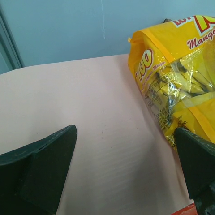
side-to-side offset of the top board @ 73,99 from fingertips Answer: Left by 2 inches.
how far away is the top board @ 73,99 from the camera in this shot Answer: ~7 inches.
